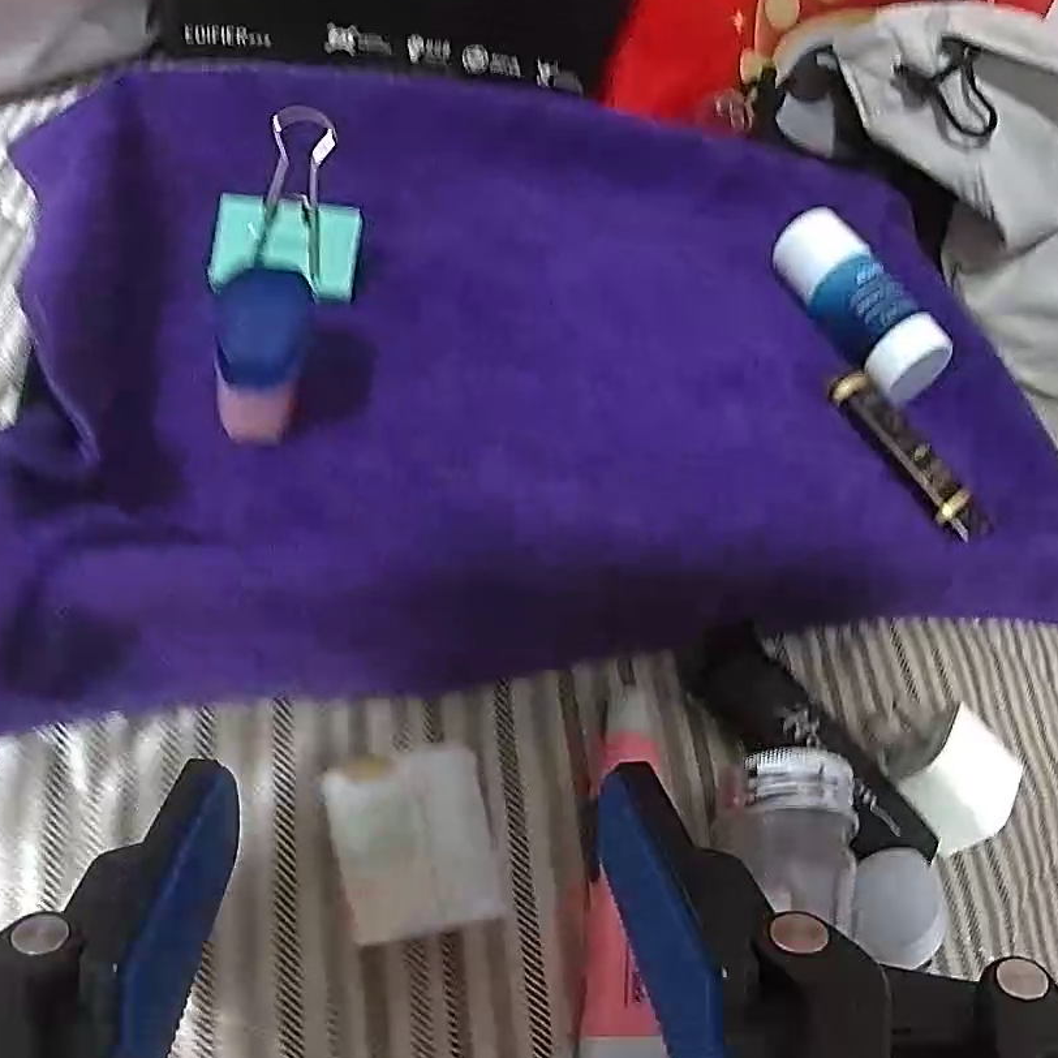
The breadth of the small pale packet at (420, 850) is about 1.1 in.
Of the two, the purple towel at (537, 452) and the small pale packet at (420, 850), the one nearest the camera is the small pale packet.
Between the blue lid at (259, 361) and the blue-and-white bottle at (863, 302), the more distant from the lens is the blue-and-white bottle.
From where the picture was taken, the teal binder clip at (289, 237) is about 8.4 in away.
